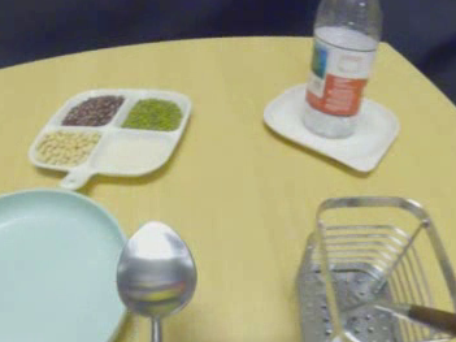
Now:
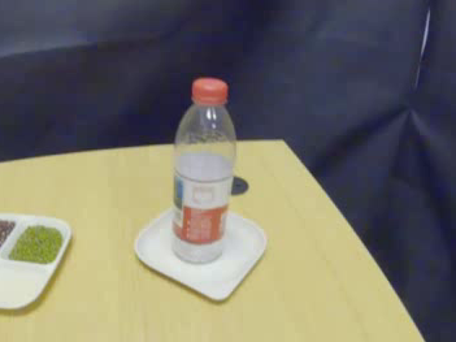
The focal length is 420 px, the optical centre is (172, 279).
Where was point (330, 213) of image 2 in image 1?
[447, 110]
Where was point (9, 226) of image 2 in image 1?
[118, 100]
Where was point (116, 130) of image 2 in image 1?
[212, 26]
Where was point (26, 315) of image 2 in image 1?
[151, 183]
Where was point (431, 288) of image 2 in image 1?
out of view
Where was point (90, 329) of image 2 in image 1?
[229, 198]
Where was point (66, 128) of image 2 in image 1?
[160, 23]
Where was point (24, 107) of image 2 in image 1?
[113, 2]
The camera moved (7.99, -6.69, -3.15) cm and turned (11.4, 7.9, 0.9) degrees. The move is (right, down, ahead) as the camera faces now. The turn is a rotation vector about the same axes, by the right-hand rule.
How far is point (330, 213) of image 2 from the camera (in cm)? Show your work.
Match in image 1: (447, 110)
Lens distortion: too large to triangulate
Estimated depth ≈ 53.8 cm
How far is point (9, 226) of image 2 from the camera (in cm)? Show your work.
Match in image 1: (118, 100)
Lens distortion: too large to triangulate
Estimated depth ≈ 51.1 cm
